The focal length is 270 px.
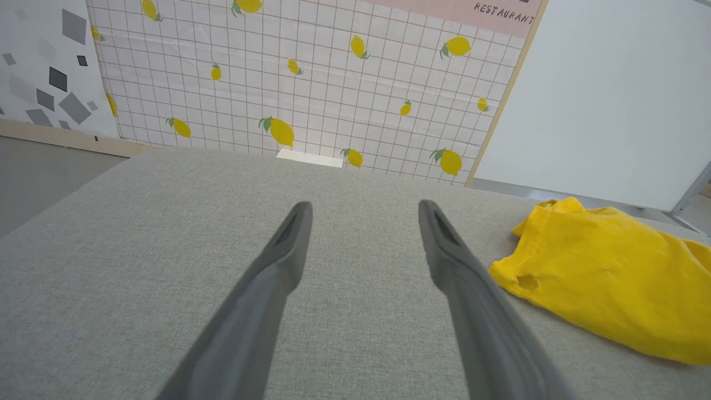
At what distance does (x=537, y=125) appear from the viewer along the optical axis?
103.2cm

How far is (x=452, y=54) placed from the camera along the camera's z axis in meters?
0.763

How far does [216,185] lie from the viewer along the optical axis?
1.078ft

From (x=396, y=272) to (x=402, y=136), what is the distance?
0.702 meters

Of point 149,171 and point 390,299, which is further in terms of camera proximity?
point 149,171

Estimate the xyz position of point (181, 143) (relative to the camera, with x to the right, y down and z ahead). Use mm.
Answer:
(-600, -155, 927)

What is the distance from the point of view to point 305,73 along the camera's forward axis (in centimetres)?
80.0

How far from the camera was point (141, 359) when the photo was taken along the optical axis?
0.161 meters

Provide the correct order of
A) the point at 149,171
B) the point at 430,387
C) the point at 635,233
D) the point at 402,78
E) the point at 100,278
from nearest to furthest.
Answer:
the point at 430,387
the point at 100,278
the point at 635,233
the point at 149,171
the point at 402,78

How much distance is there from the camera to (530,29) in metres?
0.727

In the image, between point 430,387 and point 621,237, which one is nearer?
point 430,387

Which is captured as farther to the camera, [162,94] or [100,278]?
[162,94]

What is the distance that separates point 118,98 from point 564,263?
1197mm

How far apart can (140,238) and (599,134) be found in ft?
4.747

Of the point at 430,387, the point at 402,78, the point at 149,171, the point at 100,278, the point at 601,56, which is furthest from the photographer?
the point at 601,56

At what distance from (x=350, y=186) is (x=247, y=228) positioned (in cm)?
15.4

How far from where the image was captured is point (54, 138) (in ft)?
3.075

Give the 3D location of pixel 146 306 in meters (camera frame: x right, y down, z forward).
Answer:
(-0.150, 0.086, 0.189)

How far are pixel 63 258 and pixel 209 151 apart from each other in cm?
23.6

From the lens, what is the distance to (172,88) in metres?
0.832

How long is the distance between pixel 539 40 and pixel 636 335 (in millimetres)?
993

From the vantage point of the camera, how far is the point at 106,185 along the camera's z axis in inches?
12.22

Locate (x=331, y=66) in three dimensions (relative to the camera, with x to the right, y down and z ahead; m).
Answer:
(-0.066, -0.356, 0.787)
